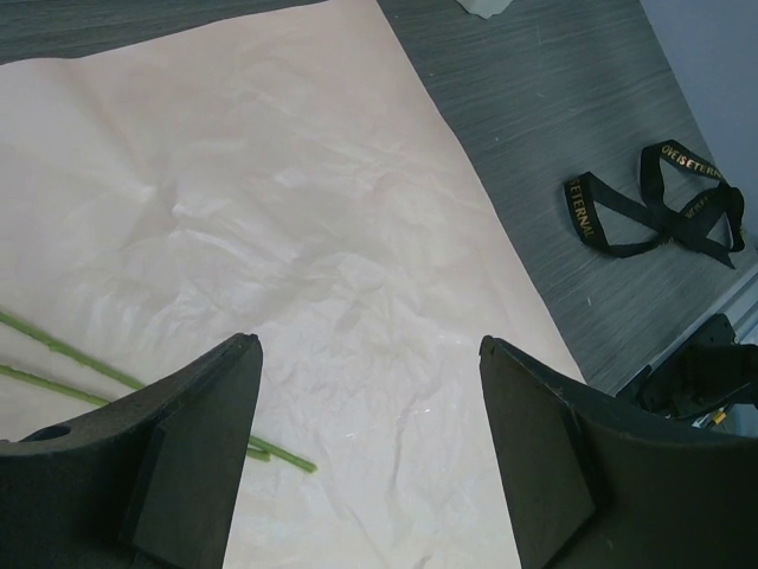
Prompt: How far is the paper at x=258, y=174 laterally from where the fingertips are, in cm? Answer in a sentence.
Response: For the fingers to line up with the paper at x=258, y=174, the hand should shift 8.7 cm left.

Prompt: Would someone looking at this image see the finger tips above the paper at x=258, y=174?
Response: No.

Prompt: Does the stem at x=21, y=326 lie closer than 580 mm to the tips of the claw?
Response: yes

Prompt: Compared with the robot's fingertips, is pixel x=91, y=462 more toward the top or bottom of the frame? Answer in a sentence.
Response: Pixel x=91, y=462 is closer to the bottom edge than the robot's fingertips.

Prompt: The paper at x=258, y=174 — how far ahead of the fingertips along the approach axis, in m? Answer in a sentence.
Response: In the pointing direction, the distance still to close between the jaws and the paper at x=258, y=174 is 0.210 m.

